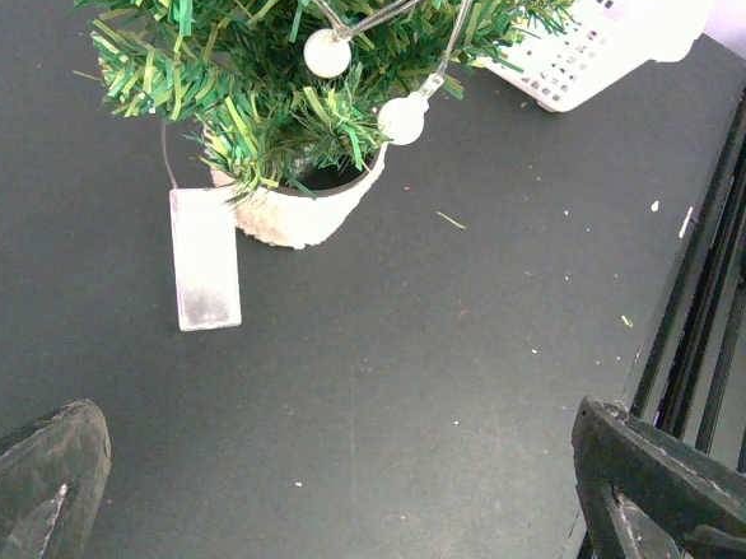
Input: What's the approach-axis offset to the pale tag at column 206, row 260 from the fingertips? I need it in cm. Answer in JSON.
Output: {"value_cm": 17.7}
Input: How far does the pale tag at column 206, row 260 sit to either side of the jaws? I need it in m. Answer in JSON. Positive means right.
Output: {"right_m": -0.077}
